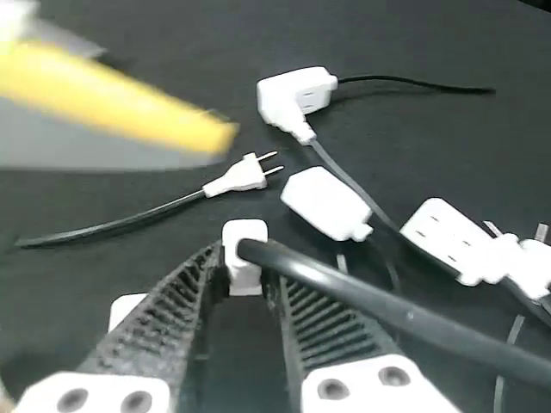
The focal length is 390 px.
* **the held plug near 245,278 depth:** 13cm
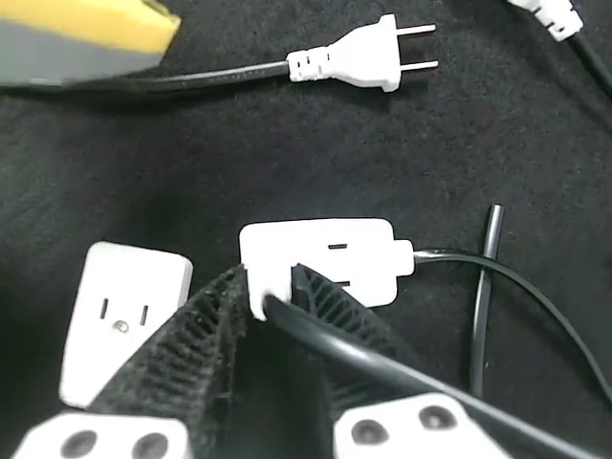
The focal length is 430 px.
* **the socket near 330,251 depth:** 14cm
